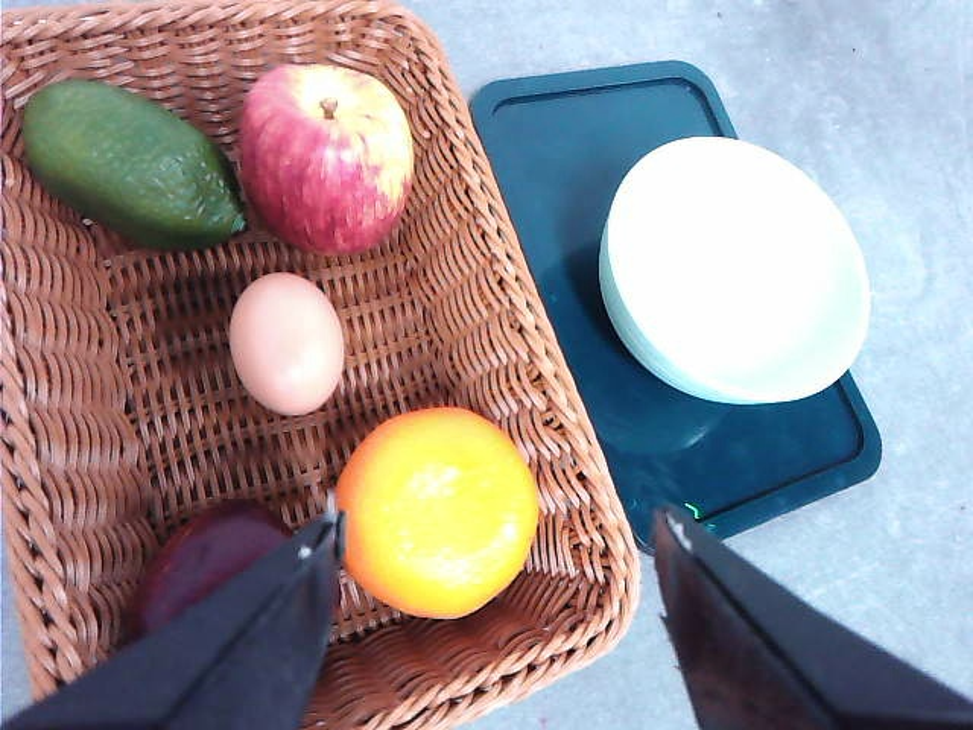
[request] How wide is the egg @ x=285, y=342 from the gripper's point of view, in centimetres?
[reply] 4.2
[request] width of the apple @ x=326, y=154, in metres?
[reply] 0.067
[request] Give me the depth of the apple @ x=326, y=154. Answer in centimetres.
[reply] 26.4
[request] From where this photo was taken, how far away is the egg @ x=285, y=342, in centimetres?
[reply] 26.8
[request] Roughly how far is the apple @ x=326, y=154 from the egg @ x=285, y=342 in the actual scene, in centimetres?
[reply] 7.4
